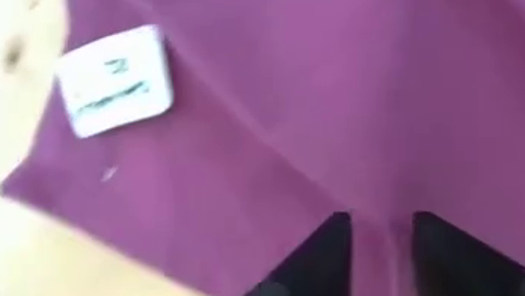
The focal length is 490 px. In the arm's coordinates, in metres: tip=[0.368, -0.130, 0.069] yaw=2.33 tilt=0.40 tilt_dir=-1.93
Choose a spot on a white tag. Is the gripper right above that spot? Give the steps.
White tag: at (113, 82)
Where the gripper would land: (398, 207)
Gap right in the image ~ -0.107 m
Gap up in the image ~ 0.045 m
Image right, in the arm's axes = (cos(yaw), sin(yaw)) = (cos(2.33), sin(2.33)) = (-0.688, 0.725)
Image up, in the arm's axes = (-sin(yaw), cos(yaw)) = (-0.725, -0.688)
Move = gap right * image right + gap up * image up = -0.107 * (-0.688, 0.725) + 0.045 * (-0.725, -0.688) = (0.041, -0.109) m
Target = tip + move = (0.368, -0.130) + (0.041, -0.109) = (0.409, -0.239) m
Length of the move = sqrt(0.041**2 + (-0.109)**2) = 0.116 m
Lined up (within 0.02 m)? 0.116 >= 0.02, so no
